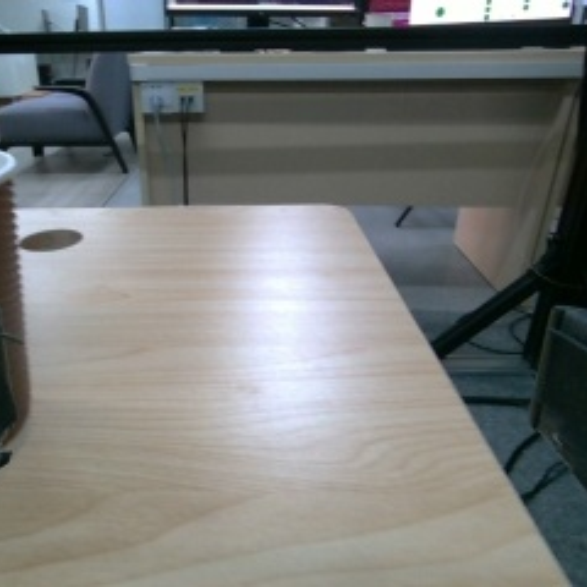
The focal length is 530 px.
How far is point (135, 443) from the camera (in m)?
0.215
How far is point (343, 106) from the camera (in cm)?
144.3
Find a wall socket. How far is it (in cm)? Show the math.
Pixel: (165, 94)
Opposite edges: (143, 97), (201, 97)
Size in the image = 201 - 143 = 58 px
Actual size ≈ 16.2 cm
Depth = focal length · actual size / size in the image = 530 · 16.2 / 58 = 148.0 cm
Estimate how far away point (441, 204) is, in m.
1.551
